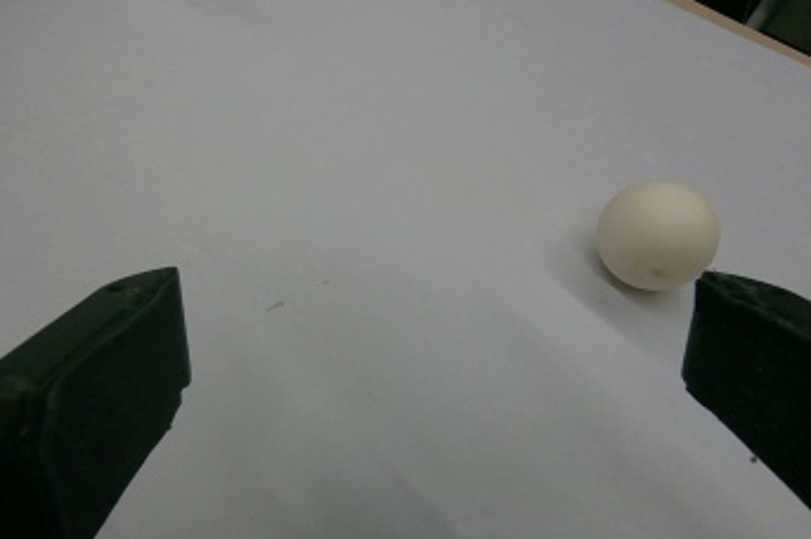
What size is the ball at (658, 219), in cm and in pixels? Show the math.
Real size ≈ 3.8 cm
Endpoints: (658, 180), (658, 289)
Size in the image = 289 - 180 = 109 px
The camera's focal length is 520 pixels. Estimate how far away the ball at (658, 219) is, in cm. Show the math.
Distance = focal length · real size / size in the image = 520 · 3.8 / 109 = 18.1 cm
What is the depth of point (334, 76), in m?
0.25
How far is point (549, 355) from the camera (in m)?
0.17
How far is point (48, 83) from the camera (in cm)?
22.0
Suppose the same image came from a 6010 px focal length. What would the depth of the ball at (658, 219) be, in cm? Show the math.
Distance = focal length · real size / size in the image = 6010 · 3.8 / 109 = 209.5 cm
